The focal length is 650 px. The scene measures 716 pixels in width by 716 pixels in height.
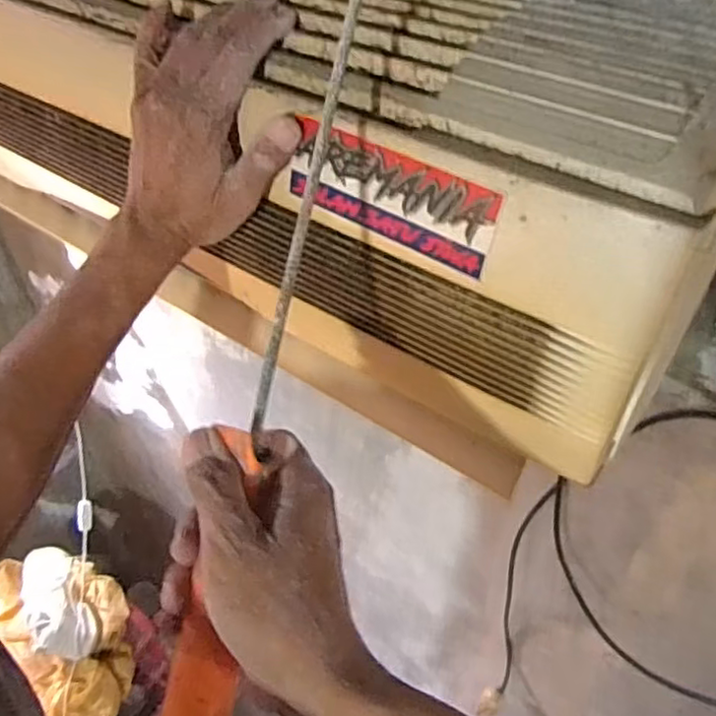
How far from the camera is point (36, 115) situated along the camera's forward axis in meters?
0.512

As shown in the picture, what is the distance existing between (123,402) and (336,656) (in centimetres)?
125.4

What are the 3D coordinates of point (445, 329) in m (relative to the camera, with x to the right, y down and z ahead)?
(0.048, -0.016, 0.360)

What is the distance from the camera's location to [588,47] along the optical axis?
31.3cm

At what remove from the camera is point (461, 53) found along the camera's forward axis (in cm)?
32.9

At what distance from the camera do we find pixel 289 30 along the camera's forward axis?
1.215 feet

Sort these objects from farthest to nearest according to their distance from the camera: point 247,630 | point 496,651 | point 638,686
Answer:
point 496,651, point 638,686, point 247,630

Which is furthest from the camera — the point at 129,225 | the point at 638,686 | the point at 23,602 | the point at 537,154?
the point at 23,602

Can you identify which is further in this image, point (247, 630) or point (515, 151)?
point (515, 151)

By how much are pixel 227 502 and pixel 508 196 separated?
0.181 m

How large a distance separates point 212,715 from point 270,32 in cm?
34.4

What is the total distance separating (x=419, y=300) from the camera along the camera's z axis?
0.357m

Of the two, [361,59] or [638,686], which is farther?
[638,686]

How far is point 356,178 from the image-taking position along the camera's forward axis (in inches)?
13.47

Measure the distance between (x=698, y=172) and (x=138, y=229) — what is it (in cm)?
29.2

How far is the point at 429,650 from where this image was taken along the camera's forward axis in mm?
1168

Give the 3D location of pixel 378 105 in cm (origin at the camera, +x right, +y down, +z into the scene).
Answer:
(1.1, -12.9, 33.7)

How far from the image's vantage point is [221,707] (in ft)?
0.912

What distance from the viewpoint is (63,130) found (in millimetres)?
502

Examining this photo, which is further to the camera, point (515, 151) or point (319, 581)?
point (515, 151)

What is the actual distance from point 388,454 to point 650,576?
34.9 centimetres

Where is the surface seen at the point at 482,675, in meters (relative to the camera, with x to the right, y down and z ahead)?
(0.207, 0.530, 1.073)

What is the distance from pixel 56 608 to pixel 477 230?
1329mm
